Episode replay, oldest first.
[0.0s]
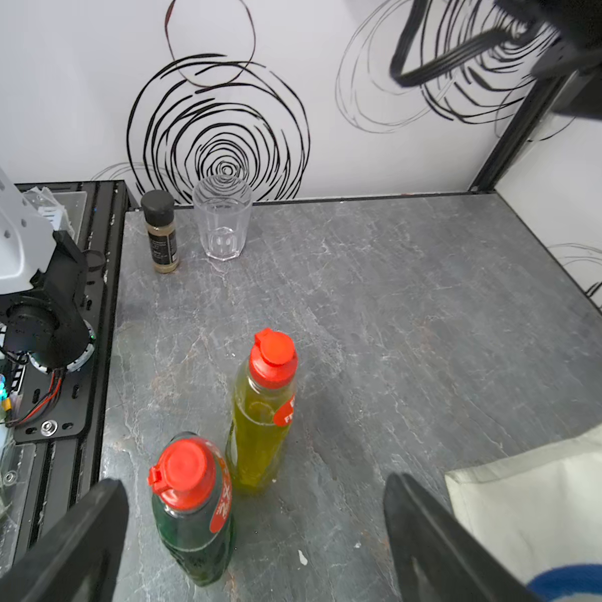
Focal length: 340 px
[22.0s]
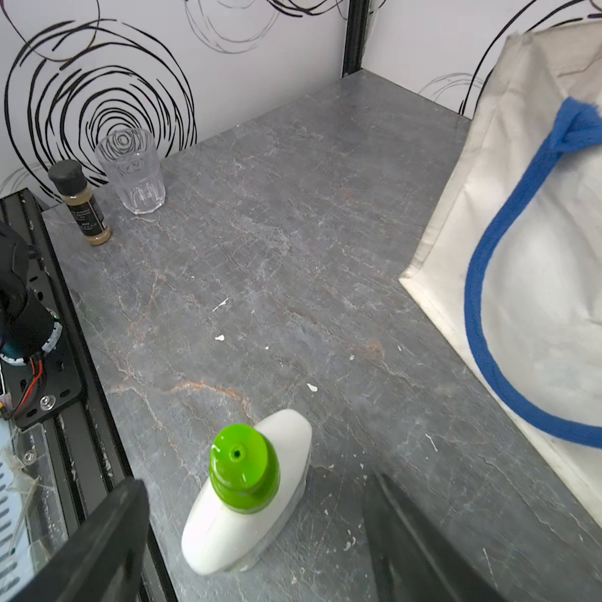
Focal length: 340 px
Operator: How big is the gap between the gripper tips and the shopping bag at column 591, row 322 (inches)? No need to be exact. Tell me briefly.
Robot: Close to 10 inches.
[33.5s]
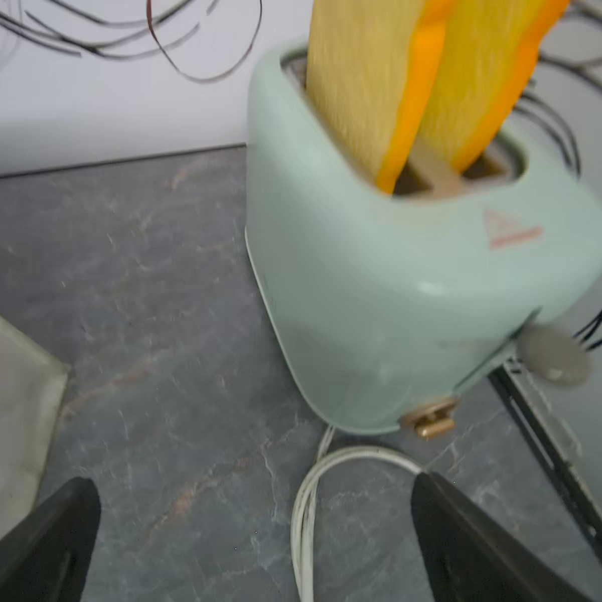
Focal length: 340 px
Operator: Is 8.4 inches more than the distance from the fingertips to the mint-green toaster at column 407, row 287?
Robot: yes
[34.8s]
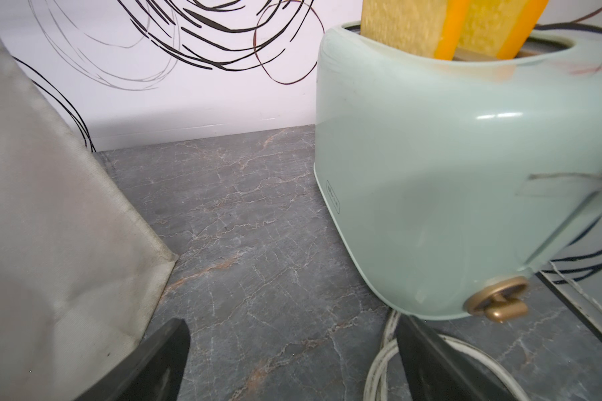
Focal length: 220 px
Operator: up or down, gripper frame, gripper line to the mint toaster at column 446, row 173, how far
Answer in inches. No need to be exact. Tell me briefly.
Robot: 2 inches up in the wrist view.
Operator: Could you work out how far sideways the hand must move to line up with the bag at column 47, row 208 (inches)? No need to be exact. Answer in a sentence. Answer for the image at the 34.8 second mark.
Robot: That's 6 inches to the left.
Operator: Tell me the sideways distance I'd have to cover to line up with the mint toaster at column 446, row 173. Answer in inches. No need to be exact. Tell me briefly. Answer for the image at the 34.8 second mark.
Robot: Close to 3 inches to the right.
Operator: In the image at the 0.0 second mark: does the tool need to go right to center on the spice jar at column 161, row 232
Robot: no
